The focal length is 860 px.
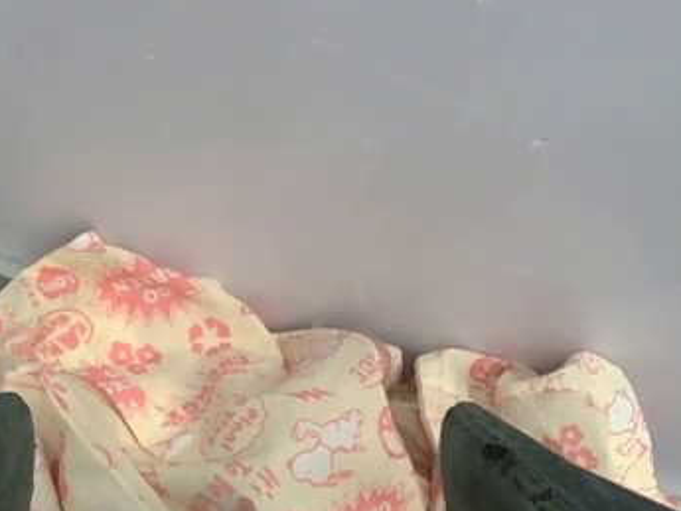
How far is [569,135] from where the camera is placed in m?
0.428

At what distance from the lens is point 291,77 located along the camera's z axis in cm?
41.7

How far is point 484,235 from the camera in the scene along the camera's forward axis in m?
0.487

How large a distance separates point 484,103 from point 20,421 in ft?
1.065

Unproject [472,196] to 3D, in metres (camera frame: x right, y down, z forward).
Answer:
(0.068, -0.030, 0.465)

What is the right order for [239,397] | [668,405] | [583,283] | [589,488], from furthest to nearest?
1. [668,405]
2. [583,283]
3. [239,397]
4. [589,488]

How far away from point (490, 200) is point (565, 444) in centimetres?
14.0

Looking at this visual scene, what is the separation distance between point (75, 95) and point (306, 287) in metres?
0.186

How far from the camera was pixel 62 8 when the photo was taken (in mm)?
398

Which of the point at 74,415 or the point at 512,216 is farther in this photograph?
the point at 512,216

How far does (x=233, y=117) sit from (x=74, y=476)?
20.3cm

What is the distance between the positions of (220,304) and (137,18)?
0.202 m

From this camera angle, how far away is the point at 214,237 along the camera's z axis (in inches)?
20.09

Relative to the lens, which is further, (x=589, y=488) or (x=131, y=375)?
(x=131, y=375)

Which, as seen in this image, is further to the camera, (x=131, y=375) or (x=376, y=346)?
(x=376, y=346)

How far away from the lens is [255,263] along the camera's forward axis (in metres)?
0.526

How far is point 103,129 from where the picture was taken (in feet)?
1.485

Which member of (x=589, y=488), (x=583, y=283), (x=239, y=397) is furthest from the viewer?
(x=583, y=283)

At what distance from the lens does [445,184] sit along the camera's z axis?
462 millimetres

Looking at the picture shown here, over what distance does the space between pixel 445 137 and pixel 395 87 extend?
3.9cm

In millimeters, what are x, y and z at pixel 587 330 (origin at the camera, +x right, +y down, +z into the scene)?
(151, 47, 544)

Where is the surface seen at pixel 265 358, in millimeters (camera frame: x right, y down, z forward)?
(-48, 65, 534)

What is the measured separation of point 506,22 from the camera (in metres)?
0.386
